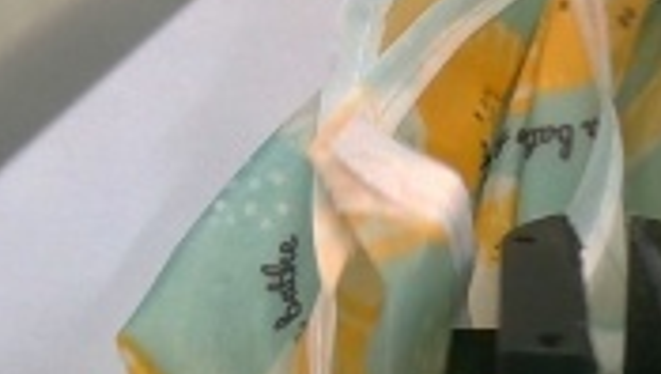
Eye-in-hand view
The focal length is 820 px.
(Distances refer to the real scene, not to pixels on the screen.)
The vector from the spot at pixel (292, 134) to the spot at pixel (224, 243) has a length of 17 millimetres.
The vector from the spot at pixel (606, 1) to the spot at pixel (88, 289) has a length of 86 millimetres.
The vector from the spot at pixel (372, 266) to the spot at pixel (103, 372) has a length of 53 millimetres.
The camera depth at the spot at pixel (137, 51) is 147 millimetres.
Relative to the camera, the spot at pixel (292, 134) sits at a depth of 109 millimetres.
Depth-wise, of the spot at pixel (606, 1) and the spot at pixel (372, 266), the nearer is the spot at pixel (372, 266).
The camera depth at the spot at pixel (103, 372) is 121 millimetres.
